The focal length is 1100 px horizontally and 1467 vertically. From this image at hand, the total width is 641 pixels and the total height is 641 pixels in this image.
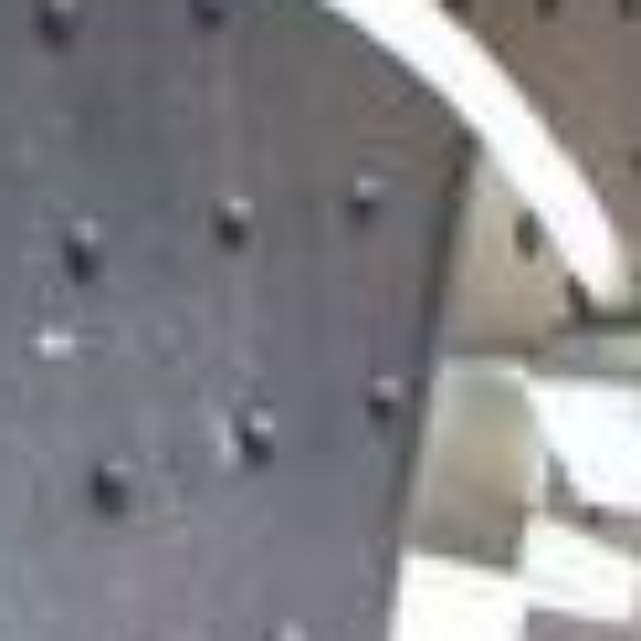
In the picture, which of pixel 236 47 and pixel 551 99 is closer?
pixel 236 47

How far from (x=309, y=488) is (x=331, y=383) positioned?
0.044ft

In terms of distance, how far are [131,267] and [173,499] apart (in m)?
0.026

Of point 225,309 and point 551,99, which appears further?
point 551,99

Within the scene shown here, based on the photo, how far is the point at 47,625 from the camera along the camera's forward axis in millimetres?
149

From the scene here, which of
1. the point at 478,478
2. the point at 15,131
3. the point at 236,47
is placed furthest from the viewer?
the point at 478,478

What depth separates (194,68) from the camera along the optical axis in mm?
165

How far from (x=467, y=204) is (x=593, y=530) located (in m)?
0.060

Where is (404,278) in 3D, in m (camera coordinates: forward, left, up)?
(0.188, -0.014, 0.005)

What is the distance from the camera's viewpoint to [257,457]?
6.76 inches

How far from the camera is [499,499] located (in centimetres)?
19.2

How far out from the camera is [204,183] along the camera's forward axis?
16.6 centimetres

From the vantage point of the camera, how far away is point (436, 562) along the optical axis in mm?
178

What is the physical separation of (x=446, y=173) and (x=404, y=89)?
14 millimetres

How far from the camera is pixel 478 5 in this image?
0.200 meters

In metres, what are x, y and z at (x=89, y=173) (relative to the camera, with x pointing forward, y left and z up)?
(0.155, 0.033, 0.016)

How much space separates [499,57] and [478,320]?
1.51 inches

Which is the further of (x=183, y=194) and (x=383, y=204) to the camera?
(x=383, y=204)

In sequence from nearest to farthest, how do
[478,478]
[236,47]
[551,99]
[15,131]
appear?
[15,131], [236,47], [478,478], [551,99]

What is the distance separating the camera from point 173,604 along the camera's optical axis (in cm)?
16.1

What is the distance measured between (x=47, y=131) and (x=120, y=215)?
0.014 m

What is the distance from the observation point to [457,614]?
18.9 cm

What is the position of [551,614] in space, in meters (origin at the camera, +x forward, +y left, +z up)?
(0.208, -0.045, -0.043)
